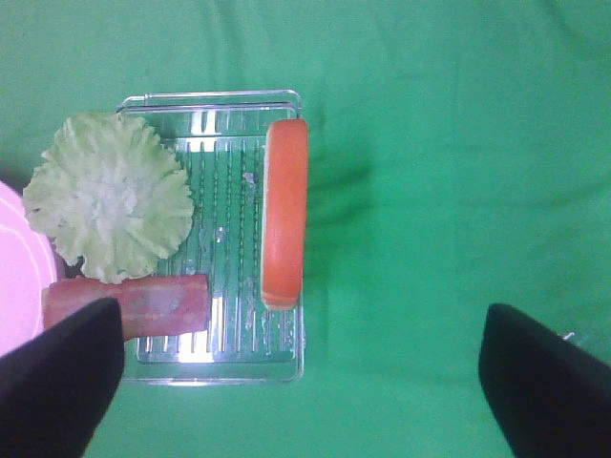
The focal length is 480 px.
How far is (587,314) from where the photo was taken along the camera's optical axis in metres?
0.337

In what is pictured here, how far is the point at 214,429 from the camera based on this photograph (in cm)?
33.5

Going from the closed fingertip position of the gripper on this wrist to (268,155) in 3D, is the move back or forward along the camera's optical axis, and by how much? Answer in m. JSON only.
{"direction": "forward", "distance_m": 0.128}

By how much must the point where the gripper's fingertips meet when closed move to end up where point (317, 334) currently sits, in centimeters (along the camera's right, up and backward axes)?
(0.8, -5.7, -22.4)

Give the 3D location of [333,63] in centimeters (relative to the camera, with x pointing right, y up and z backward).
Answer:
(2.3, 12.0, -38.7)

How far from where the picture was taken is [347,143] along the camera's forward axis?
0.373m

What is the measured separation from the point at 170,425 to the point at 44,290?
0.131m

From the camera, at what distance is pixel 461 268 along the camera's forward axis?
0.348 metres

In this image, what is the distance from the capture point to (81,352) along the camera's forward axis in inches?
3.86

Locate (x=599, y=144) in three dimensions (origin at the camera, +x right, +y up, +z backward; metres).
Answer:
(0.220, 0.050, -0.361)

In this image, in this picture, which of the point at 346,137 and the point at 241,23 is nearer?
the point at 346,137

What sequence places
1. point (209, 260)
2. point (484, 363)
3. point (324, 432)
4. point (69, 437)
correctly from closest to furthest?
1. point (69, 437)
2. point (484, 363)
3. point (324, 432)
4. point (209, 260)

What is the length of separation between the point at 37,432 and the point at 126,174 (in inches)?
10.68

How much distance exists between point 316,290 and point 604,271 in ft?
0.673

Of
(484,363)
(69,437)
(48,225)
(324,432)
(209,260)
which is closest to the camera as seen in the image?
(69,437)

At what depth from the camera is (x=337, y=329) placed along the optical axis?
344 mm

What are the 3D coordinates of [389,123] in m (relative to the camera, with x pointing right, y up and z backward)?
(0.065, 0.069, -0.374)

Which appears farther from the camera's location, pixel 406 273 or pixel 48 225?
pixel 406 273

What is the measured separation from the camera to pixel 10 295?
0.339 metres

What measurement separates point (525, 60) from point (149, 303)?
0.343 metres

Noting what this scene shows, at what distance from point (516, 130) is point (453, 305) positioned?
143 millimetres

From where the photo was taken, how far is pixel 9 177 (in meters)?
0.382

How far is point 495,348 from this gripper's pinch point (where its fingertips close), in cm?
4.5

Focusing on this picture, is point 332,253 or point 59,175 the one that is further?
point 332,253

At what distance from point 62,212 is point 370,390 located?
0.235 m

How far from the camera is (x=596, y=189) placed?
355mm

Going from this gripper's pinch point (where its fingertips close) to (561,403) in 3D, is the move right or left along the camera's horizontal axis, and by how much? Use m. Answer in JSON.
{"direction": "right", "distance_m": 0.047}
